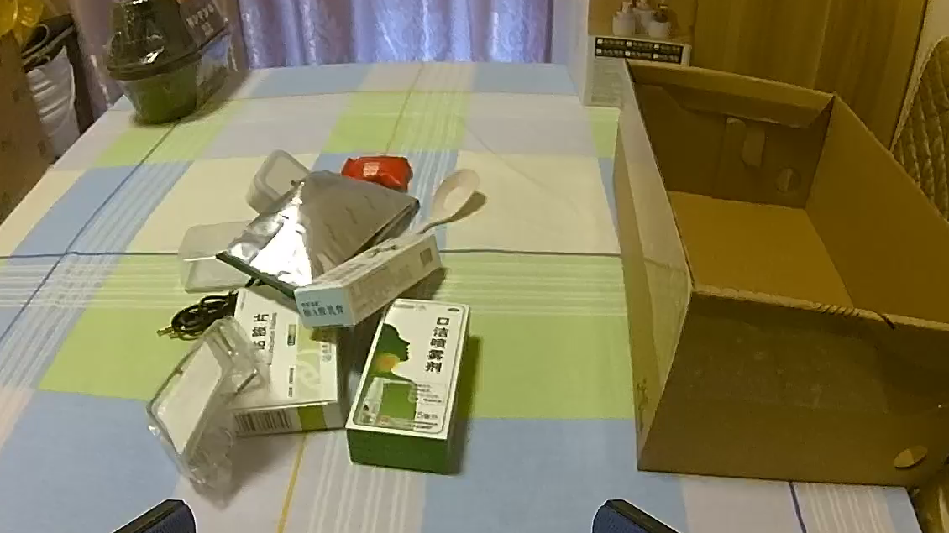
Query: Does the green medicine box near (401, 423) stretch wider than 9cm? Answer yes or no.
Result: No
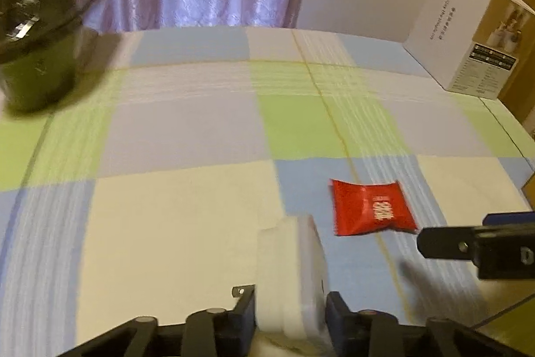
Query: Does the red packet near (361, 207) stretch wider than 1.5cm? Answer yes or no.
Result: Yes
